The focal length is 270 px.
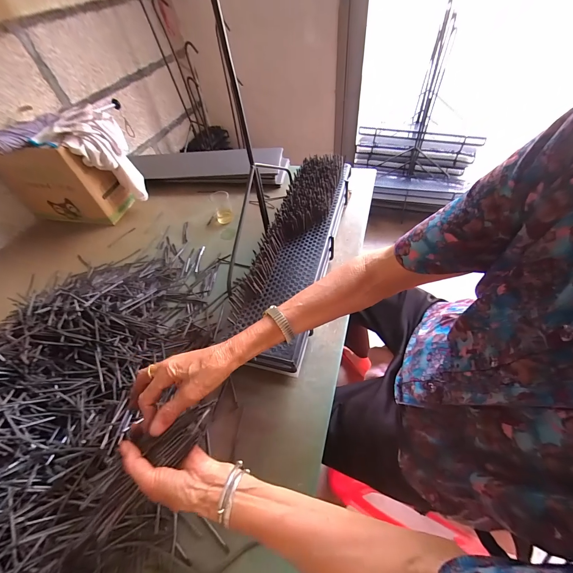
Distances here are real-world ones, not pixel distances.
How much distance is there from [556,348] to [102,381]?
61.1 cm

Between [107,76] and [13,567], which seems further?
[107,76]

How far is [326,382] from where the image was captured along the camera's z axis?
0.49 metres

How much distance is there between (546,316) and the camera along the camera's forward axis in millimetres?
206

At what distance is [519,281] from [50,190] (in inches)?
42.88

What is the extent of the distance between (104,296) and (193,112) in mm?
1270

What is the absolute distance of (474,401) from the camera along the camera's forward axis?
28.8 cm

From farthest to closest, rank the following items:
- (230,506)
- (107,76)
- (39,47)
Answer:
(107,76)
(39,47)
(230,506)

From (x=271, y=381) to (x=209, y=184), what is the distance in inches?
28.28

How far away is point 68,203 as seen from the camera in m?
0.83

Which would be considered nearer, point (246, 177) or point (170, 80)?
point (246, 177)

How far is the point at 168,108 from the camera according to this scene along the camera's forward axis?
1344mm

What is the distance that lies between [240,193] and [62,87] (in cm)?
74.6

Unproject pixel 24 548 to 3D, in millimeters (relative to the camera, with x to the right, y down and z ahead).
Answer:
(-334, 334, 346)

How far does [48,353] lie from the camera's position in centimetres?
51.8

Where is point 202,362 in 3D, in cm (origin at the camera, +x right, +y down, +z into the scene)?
(-10.7, 9.6, 34.2)

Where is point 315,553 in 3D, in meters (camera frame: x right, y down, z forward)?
(0.028, 0.257, 0.260)

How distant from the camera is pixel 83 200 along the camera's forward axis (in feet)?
2.65

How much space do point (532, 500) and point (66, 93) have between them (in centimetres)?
150.5

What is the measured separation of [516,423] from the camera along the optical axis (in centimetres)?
24.1

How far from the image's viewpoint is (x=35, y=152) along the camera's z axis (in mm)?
684

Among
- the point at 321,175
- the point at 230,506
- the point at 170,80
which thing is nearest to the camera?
the point at 230,506

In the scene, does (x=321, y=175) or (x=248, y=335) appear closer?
(x=248, y=335)
